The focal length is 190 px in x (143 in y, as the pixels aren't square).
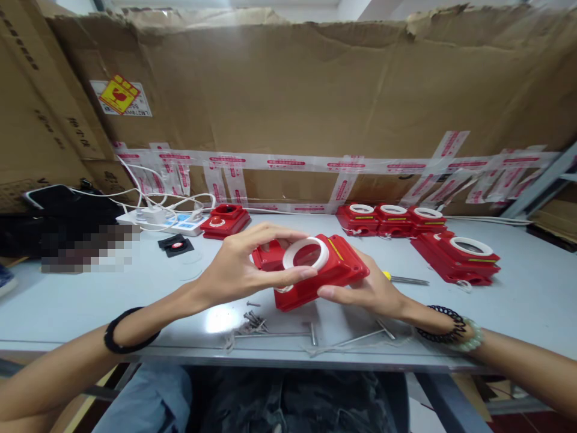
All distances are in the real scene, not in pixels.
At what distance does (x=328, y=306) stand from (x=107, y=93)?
24.92 inches

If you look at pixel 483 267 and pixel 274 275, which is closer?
pixel 274 275

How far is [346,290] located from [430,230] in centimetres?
37.1

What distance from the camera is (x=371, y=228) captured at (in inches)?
17.52

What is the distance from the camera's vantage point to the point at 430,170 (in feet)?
1.430

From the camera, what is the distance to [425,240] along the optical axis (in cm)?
39.0

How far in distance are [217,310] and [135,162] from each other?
0.477m

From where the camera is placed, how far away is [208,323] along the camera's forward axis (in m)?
0.245

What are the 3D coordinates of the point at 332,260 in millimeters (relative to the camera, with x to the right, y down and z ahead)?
(40, 54, 179)

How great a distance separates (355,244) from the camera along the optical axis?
0.425m

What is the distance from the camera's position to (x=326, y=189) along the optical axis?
48.0cm

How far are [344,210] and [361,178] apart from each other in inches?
4.19

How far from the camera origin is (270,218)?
0.520 metres

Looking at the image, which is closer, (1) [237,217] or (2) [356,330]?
(2) [356,330]

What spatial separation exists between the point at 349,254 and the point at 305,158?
309 millimetres

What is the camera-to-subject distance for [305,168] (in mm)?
425

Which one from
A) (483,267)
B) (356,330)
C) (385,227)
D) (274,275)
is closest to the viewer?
(274,275)

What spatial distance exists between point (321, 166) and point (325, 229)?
196 mm

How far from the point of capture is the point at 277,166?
42.3 centimetres

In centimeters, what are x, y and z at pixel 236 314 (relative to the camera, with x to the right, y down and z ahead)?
(-7.1, 17.6, 25.7)

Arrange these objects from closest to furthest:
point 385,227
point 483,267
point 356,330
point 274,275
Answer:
1. point 274,275
2. point 356,330
3. point 483,267
4. point 385,227

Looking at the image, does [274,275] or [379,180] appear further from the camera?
[379,180]

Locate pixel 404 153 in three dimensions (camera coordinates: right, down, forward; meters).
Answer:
(0.243, -0.176, 0.408)
